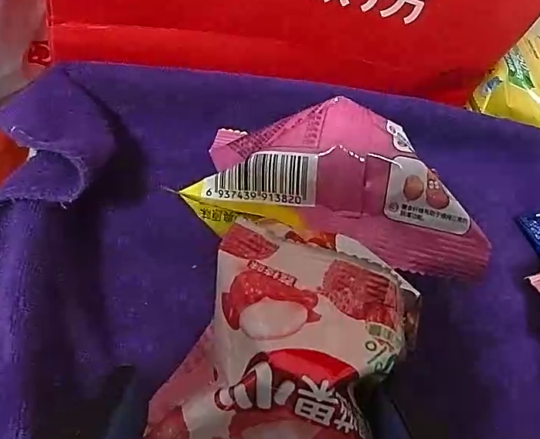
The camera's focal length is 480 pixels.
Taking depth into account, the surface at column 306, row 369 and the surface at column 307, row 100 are 15.0 cm apart.
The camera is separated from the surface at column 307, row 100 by 21.5 cm.
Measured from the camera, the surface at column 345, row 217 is 14.4 cm away.
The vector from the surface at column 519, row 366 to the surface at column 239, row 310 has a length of 16.7 cm.
